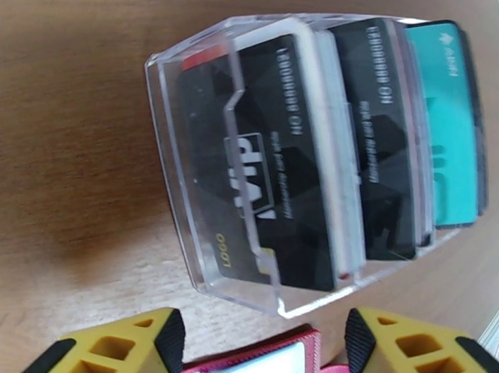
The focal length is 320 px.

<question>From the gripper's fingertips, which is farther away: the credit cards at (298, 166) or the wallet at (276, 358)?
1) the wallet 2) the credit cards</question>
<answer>1)</answer>
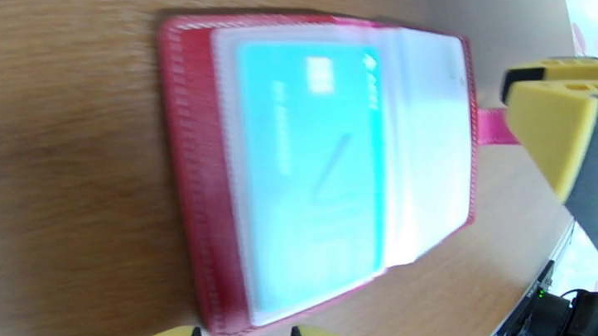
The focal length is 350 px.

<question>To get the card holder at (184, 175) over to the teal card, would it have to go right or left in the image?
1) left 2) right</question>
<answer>2)</answer>
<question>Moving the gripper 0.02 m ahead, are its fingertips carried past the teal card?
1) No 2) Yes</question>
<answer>1)</answer>
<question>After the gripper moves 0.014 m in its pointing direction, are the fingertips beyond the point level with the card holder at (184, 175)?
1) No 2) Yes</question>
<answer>1)</answer>
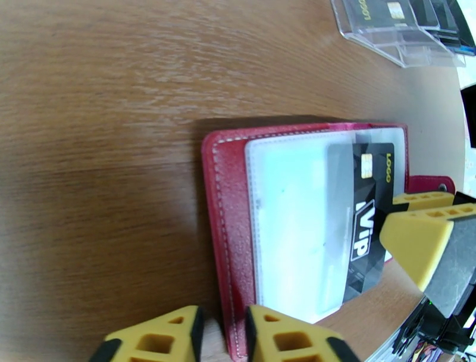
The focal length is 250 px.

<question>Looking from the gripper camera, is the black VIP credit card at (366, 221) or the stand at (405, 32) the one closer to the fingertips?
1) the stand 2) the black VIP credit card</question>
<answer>2)</answer>
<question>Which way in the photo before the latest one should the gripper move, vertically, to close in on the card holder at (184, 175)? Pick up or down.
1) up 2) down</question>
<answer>1)</answer>
